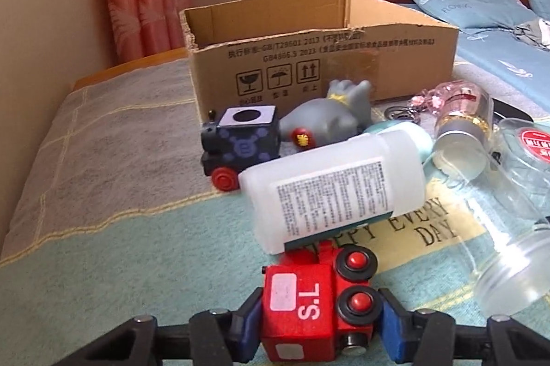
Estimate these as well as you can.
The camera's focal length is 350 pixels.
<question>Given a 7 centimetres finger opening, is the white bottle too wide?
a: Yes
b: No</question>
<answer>b: No</answer>
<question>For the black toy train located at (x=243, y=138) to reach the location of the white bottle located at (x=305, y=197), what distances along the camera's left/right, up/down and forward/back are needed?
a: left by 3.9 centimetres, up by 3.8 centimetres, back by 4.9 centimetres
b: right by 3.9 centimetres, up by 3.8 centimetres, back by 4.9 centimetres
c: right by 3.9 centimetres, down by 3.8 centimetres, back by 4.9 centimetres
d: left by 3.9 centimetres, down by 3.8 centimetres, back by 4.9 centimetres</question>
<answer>c: right by 3.9 centimetres, down by 3.8 centimetres, back by 4.9 centimetres</answer>
